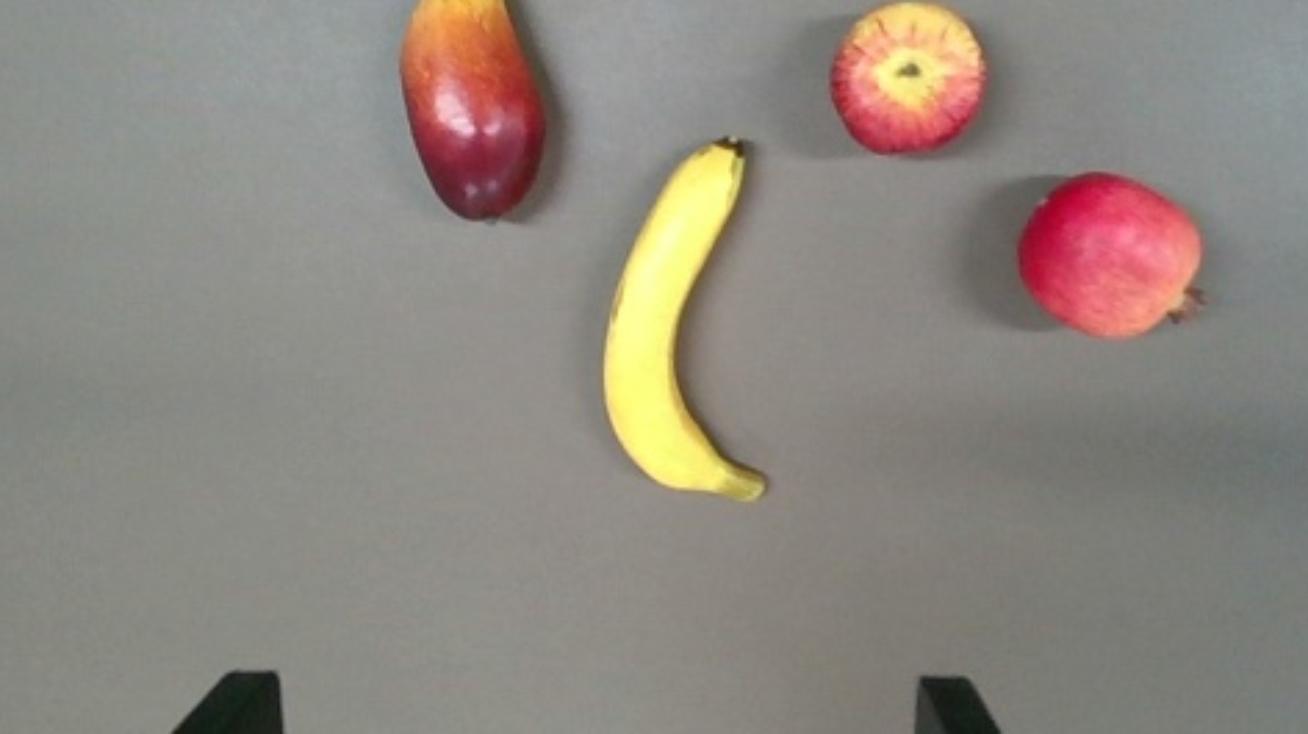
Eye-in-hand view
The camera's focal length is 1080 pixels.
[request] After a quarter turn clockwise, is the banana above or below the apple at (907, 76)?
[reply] above
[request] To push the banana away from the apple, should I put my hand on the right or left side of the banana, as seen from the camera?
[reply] right
